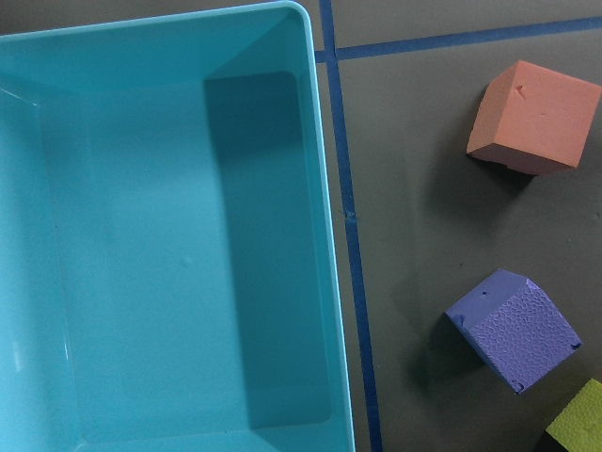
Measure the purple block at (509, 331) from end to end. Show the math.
Physical size ≈ 6.5 cm
Opposite edges: (480, 356), (550, 298)
Size in pixels = √((550 - 480)² + (356 - 298)²) = 91 px
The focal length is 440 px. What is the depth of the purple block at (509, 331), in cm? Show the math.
Distance = focal length × physical size / size in pixels = 440 × 6.5 / 91 = 31.4 cm
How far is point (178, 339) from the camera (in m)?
0.376
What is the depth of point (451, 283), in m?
0.372
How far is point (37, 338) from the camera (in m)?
0.347
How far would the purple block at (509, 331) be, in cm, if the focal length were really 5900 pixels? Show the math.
Distance = focal length × physical size / size in pixels = 5900 × 6.5 / 91 = 421.4 cm
